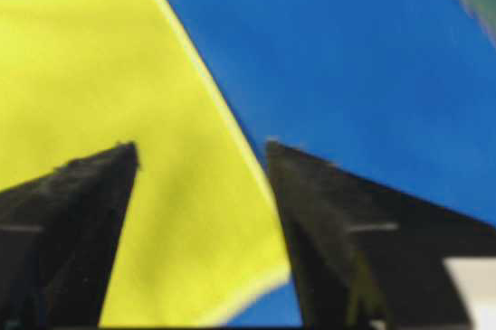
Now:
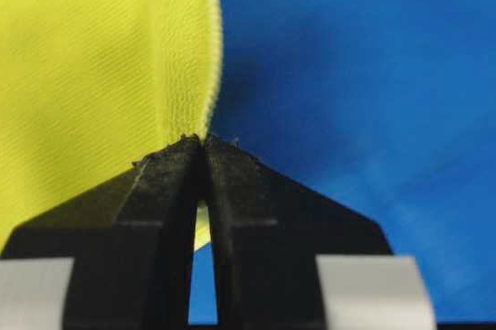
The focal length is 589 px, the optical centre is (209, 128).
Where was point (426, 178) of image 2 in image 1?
hidden
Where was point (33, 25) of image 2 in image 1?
[88, 150]
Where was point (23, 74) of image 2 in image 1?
hidden
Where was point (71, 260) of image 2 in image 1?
on the gripper
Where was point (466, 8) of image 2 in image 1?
[405, 147]
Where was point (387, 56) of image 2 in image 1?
hidden
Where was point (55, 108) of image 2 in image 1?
hidden
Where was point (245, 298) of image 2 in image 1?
on the gripper
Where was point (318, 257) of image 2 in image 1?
on the gripper
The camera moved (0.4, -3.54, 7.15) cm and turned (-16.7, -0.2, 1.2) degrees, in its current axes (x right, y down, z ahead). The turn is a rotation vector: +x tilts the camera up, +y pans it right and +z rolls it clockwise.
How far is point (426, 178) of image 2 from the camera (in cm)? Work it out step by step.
In image 1: hidden, so can't triangulate
Depth ≈ 22.0 cm
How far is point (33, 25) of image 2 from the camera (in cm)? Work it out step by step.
In image 1: (88, 150)
Lens distortion: small
Corrected for the turn = (88, 150) rotated by (16.7, 0.2, -1.2) degrees = (85, -22)
Disparity in x = 85 - 33 = 52 px
Pixels from centre = 85 - 209 = -124 px
Depth = (focal length × move right - pixels from centre × move ahead) / disparity = (589 × 0.4 - (-124) × 7.15) / 52 = (235.6 - (-886.6)) / 52 = 1122.2 / 52 = 21.6 cm
